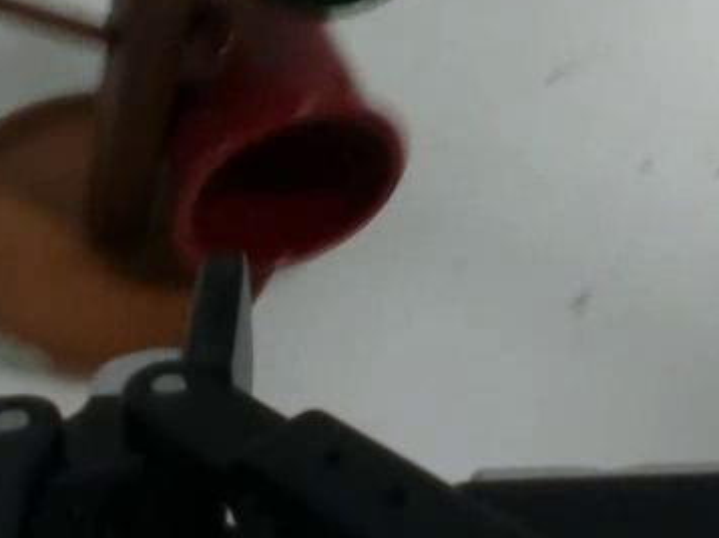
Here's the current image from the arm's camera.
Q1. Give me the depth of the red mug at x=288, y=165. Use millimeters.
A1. Approx. 551 millimeters

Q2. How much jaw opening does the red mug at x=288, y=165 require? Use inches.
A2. Approx. 3.5 inches

